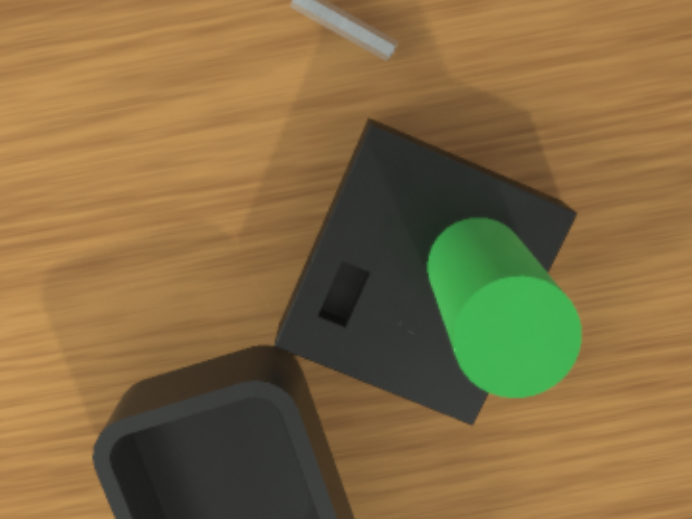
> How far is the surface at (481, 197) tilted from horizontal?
0 deg
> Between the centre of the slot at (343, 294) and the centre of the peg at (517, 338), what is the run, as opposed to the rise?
3.8cm
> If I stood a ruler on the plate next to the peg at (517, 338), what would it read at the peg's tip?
5.8cm
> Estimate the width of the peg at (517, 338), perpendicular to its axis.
2.7cm
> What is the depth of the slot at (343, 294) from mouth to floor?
0.8cm
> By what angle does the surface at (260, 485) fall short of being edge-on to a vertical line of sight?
90 deg
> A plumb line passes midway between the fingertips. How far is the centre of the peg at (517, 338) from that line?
2.5cm
